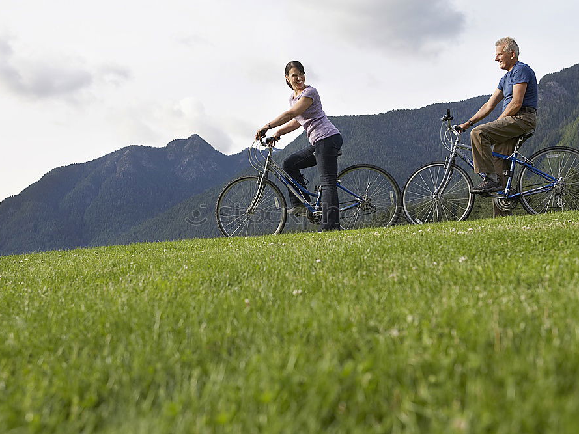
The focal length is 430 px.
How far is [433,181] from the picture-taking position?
10.3 metres

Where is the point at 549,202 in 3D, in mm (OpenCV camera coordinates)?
(5953, -329, 9670)

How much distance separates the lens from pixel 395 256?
4.60 m

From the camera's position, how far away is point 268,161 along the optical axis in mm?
10227

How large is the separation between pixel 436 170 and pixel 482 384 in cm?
931

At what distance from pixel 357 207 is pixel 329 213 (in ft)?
2.90

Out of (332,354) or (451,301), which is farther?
(451,301)

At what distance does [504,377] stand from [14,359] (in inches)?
100

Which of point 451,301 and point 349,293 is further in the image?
point 349,293

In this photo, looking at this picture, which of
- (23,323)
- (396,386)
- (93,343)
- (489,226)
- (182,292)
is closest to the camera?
(396,386)

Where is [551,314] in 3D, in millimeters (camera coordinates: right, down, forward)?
(1438, 535, 2313)

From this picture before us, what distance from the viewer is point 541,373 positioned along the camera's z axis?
5.41 feet

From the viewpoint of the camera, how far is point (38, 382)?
6.86 feet

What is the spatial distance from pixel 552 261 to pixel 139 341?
136 inches

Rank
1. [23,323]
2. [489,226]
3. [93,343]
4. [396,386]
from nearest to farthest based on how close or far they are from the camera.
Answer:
[396,386] < [93,343] < [23,323] < [489,226]

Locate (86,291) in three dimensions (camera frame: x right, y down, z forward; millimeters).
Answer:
(-2032, 743, 4296)

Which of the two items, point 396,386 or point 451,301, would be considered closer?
point 396,386

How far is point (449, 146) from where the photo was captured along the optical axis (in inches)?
407

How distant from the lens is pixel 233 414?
1619 mm

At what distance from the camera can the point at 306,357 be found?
6.74 ft

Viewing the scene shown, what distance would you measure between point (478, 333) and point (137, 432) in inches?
62.9

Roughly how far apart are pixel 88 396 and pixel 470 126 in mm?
10131

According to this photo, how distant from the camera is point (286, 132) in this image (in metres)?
10.1
